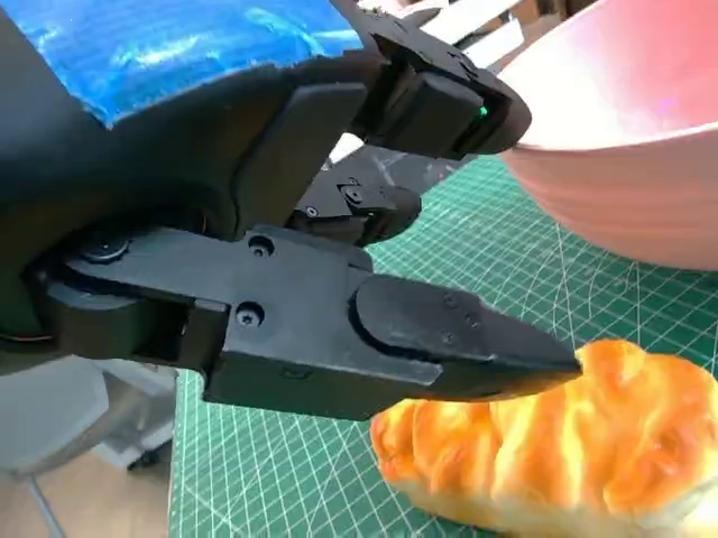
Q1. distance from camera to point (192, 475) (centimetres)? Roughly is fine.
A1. 26 cm

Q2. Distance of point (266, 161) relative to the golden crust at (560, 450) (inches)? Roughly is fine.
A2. 4 in

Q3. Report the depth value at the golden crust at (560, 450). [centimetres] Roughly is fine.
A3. 12 cm

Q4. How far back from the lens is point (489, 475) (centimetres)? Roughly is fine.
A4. 13 cm

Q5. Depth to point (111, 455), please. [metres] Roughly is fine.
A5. 1.50 m

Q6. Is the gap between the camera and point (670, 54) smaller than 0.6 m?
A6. yep

